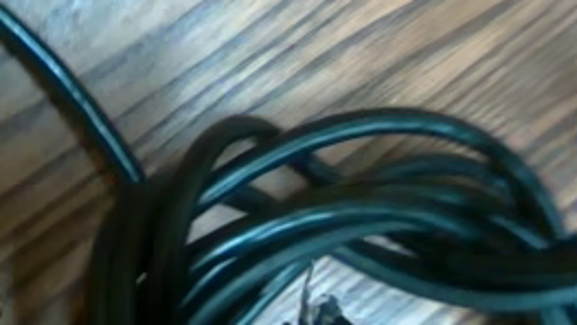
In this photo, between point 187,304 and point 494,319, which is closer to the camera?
point 187,304

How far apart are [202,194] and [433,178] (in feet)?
0.153

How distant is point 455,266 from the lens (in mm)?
140

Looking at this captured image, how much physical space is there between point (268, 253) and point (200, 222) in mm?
15

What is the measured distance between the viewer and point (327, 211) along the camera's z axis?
0.132 metres

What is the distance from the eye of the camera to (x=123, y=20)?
5.11 inches

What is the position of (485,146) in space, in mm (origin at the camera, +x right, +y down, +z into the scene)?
(38, -4, 152)

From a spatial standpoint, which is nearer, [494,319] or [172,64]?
[172,64]

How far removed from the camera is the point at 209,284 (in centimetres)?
12.6

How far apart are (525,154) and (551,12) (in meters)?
0.031

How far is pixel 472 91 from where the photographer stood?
0.513 ft

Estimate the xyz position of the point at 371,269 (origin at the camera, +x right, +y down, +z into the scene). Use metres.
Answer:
(0.015, 0.019, 0.141)

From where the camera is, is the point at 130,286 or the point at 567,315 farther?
the point at 567,315

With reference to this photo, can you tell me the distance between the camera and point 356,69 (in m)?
0.147

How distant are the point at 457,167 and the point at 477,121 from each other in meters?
0.014

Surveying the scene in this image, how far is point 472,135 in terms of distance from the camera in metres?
0.151

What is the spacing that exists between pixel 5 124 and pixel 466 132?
9.0cm

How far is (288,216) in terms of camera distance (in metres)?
0.130

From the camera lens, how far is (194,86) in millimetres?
136

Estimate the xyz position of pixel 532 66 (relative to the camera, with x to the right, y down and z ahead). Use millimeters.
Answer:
(50, -21, 161)
